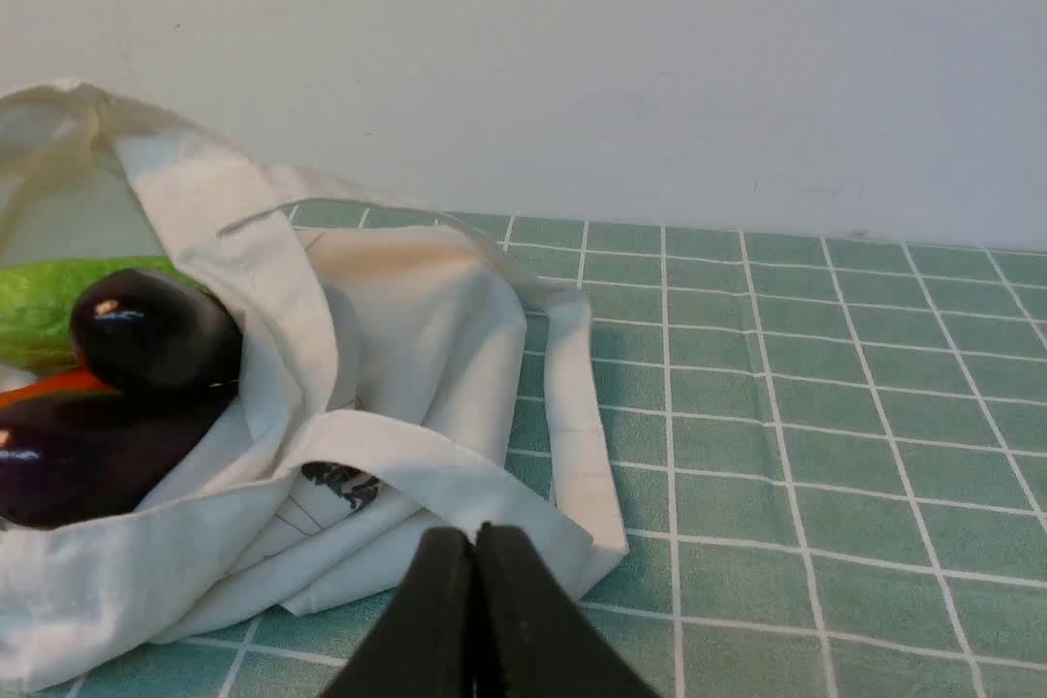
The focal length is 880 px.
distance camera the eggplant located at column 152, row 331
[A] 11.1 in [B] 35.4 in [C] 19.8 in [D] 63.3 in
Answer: [A]
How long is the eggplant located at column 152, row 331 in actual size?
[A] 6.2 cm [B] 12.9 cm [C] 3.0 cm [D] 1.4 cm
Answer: [A]
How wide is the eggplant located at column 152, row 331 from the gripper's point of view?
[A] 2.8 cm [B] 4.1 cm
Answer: [B]
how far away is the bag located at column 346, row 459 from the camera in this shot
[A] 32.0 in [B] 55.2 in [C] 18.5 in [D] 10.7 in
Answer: [D]
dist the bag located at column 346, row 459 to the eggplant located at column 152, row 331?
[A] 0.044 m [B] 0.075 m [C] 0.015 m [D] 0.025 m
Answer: [B]
